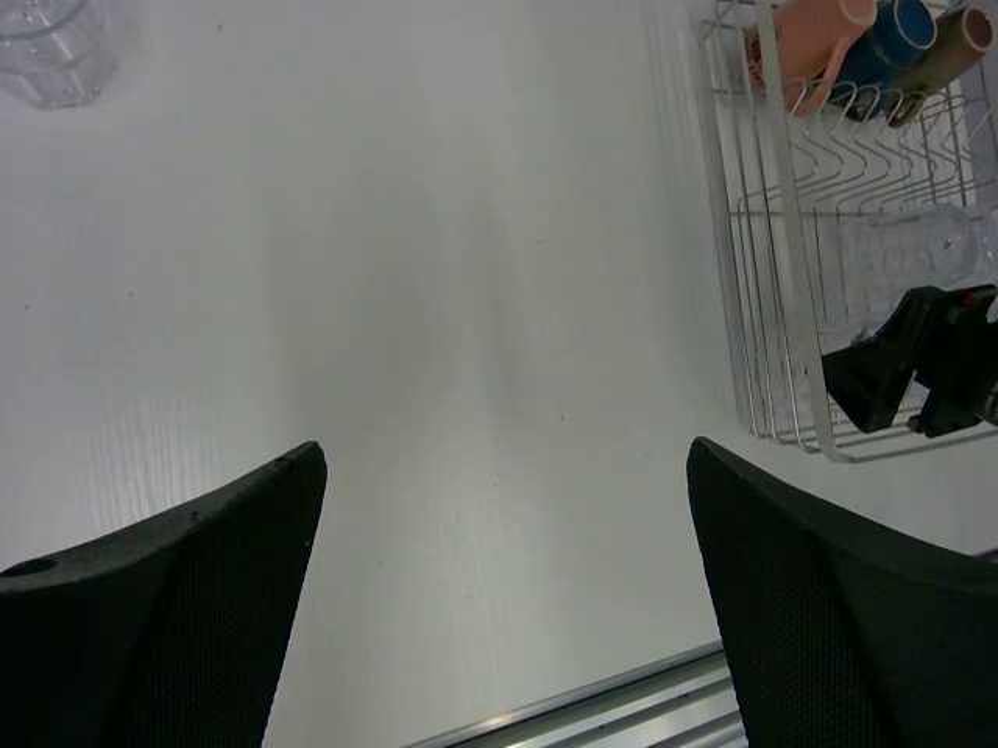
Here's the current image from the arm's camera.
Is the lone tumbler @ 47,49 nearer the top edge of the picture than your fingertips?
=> Yes.
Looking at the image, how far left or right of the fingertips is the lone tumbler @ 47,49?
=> I'd say 23.2 centimetres left.
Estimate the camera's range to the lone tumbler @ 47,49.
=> The camera is 30.8 centimetres from the lone tumbler @ 47,49.
